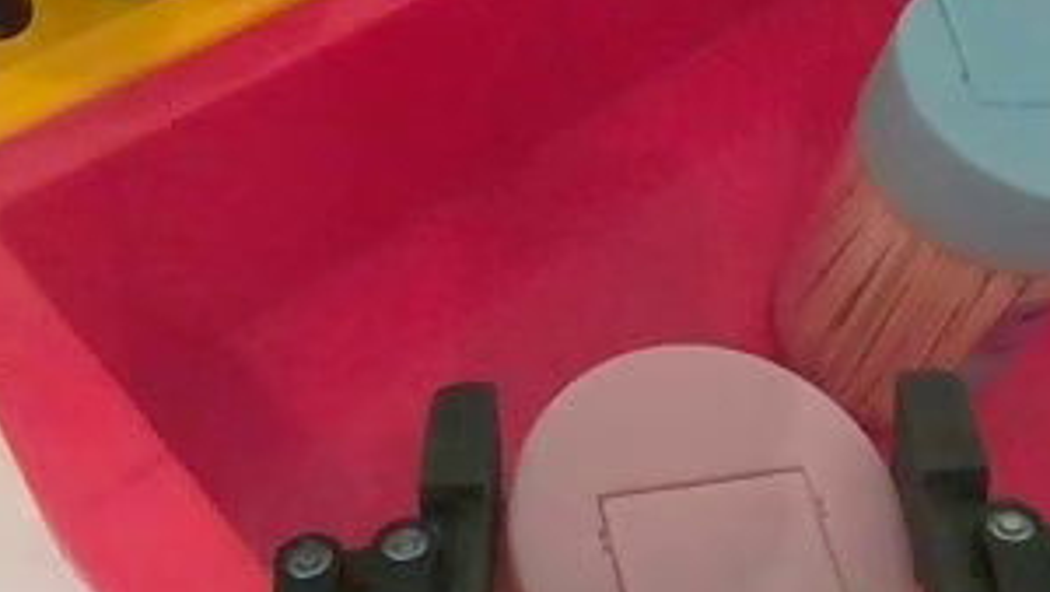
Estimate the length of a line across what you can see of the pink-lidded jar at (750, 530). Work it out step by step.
Actual span ~ 4.2 cm
Edges: (509, 530), (901, 530)
Span in the image = 901 - 509 = 392 px
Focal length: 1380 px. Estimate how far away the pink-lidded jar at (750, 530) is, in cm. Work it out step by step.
Depth = focal length * actual span / span in the image = 1380 * 4.2 / 392 = 14.8 cm
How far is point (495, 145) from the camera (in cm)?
27.5
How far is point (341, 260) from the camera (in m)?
0.261
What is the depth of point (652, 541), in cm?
14.6
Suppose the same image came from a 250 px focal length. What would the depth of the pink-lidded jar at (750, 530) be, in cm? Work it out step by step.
Depth = focal length * actual span / span in the image = 250 * 4.2 / 392 = 2.7 cm
